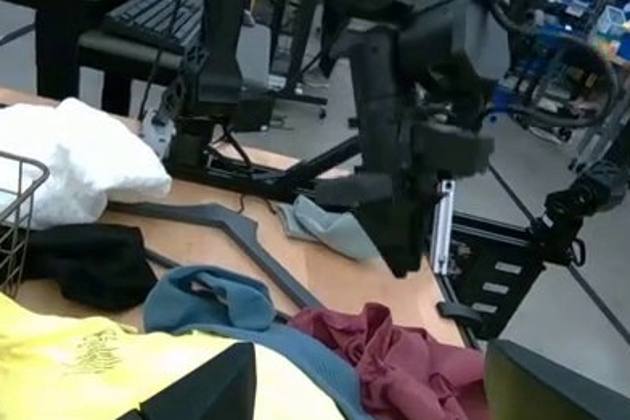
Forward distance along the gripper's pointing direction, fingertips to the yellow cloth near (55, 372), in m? 0.212
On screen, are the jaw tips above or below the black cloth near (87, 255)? below
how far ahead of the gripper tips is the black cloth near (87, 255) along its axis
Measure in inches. 14.5
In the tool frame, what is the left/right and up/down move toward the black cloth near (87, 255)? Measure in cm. left: 23.1 and down: 10.2
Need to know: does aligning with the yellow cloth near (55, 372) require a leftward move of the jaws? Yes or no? yes
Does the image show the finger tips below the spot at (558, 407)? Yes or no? no
